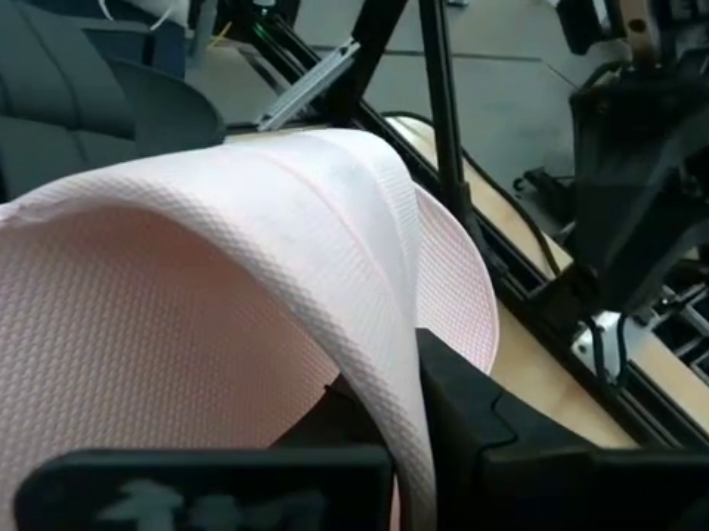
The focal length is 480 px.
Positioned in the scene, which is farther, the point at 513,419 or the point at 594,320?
the point at 594,320

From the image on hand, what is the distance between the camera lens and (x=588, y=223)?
8.45 inches

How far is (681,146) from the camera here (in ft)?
0.67

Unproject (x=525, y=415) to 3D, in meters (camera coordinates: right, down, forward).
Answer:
(0.024, 0.021, 0.066)

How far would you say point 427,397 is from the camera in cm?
7.9

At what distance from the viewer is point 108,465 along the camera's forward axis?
0.04 meters

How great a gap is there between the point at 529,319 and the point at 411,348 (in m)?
0.50

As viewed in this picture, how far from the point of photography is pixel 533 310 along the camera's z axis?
0.54 metres

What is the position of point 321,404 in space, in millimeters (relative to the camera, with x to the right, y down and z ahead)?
(-5, 20, 69)

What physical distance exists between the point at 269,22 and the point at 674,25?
2.141 feet

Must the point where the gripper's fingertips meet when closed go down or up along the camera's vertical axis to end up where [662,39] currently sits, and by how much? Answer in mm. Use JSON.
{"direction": "up", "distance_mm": 110}

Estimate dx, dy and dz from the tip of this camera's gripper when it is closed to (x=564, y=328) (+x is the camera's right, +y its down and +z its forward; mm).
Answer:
(219, 49, 411)

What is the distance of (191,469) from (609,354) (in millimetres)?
571

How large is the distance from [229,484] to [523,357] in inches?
20.40

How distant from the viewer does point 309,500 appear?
0.04 metres

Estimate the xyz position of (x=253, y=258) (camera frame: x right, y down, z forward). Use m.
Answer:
(-0.014, -0.001, 0.068)

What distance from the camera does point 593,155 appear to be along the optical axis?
0.716ft

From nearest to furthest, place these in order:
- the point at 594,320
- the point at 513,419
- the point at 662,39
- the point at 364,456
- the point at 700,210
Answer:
the point at 364,456, the point at 513,419, the point at 662,39, the point at 700,210, the point at 594,320

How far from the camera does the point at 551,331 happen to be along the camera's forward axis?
0.53 metres

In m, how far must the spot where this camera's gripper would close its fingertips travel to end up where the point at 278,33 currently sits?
0.72

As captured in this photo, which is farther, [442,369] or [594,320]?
[594,320]

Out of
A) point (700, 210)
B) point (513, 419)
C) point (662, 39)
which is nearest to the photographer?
point (513, 419)

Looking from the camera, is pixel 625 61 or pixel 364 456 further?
pixel 625 61

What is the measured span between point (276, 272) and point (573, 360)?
1.747 feet

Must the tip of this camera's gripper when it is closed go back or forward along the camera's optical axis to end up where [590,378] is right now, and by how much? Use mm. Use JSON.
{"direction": "forward", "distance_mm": 411}

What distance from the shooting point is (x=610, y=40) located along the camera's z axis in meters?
0.20
